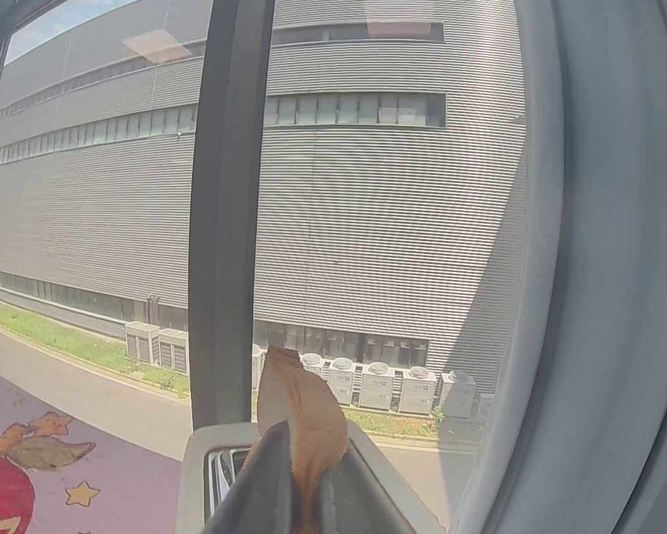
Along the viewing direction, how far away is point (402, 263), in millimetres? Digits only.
595
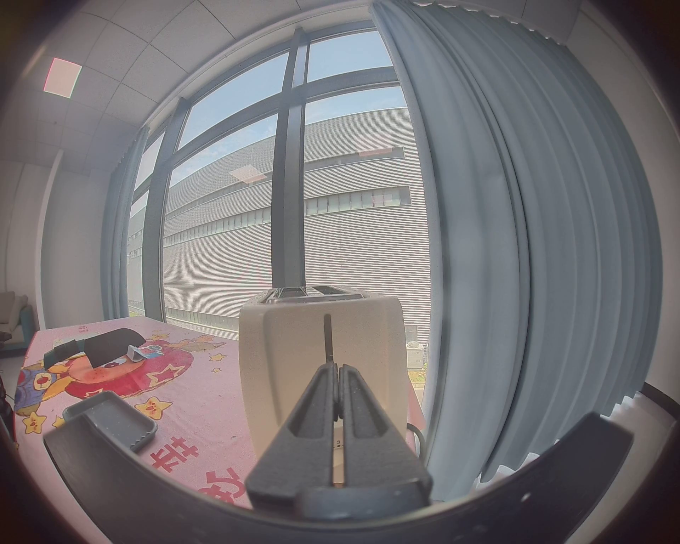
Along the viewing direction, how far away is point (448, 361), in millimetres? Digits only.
396
